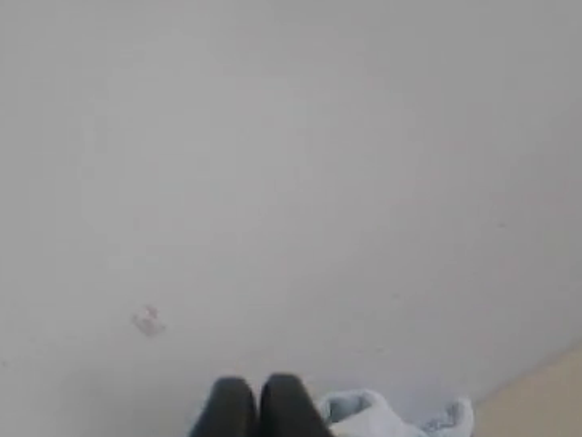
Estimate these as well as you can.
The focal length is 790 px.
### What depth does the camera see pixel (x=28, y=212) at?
27.9 inches

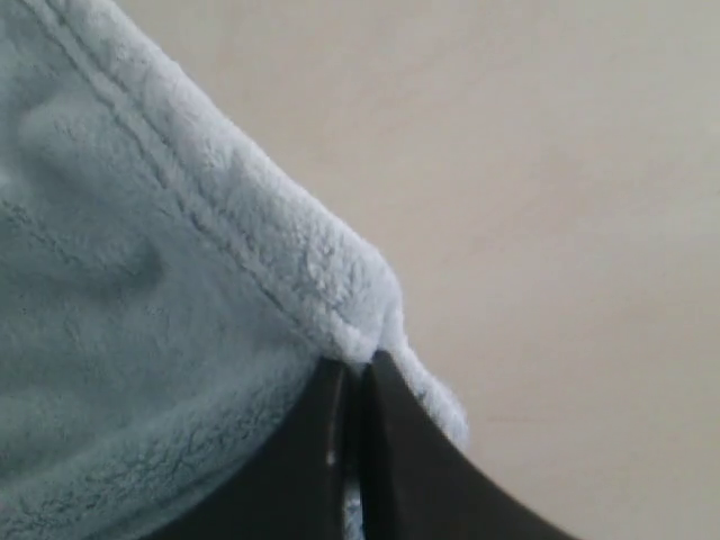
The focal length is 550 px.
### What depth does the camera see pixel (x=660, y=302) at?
9.1 inches

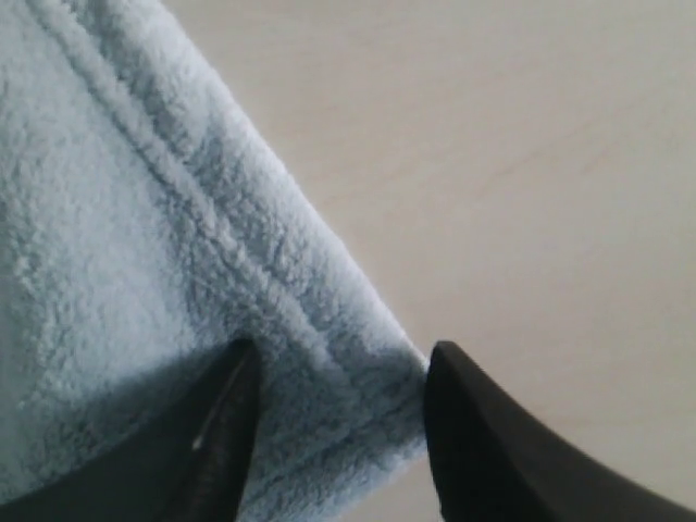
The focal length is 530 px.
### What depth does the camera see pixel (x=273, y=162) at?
4.3 inches

